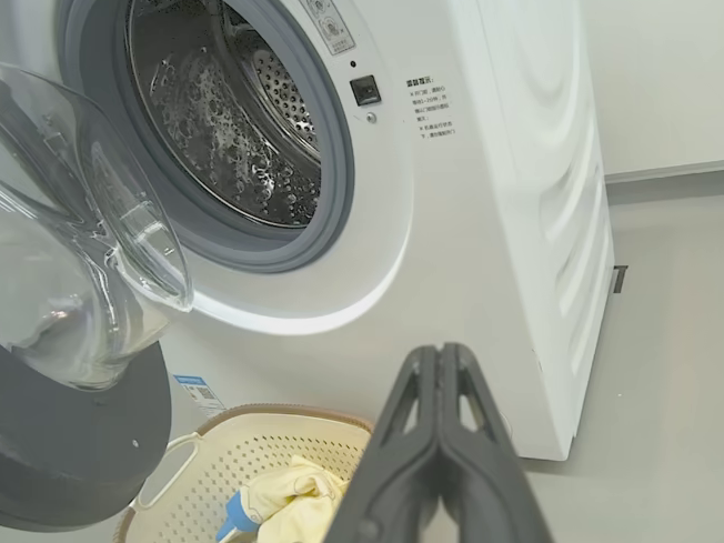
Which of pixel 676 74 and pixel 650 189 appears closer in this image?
pixel 676 74

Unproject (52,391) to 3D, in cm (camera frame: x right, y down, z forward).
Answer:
(-21.8, 8.6, 41.5)

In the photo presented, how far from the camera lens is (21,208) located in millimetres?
418

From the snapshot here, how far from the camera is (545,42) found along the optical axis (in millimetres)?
577

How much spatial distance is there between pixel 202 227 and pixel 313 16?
32.5 centimetres

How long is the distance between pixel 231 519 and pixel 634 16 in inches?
39.20

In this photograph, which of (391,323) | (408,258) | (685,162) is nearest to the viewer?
(408,258)

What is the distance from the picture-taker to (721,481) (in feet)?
1.81

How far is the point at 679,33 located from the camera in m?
0.91

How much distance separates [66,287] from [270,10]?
27.0 centimetres

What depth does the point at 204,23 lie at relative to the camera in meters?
0.72

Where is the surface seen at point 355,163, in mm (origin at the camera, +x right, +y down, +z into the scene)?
(-5, -100, 537)

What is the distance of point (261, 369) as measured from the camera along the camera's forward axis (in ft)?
2.56

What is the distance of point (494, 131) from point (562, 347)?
27.8 centimetres

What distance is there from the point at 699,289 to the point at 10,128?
0.91m

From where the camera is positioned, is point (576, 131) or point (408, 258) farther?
point (576, 131)

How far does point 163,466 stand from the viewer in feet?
2.32

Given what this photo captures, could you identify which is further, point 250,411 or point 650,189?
point 650,189

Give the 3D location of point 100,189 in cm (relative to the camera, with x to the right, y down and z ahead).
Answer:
(-21.9, -6.8, 51.1)

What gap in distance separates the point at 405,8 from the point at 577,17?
1.391 ft

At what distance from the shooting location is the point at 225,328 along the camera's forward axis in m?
0.76

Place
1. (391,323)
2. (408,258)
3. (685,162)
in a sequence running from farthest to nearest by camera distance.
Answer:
(685,162) > (391,323) > (408,258)

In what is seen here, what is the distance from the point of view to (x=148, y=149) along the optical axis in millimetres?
716
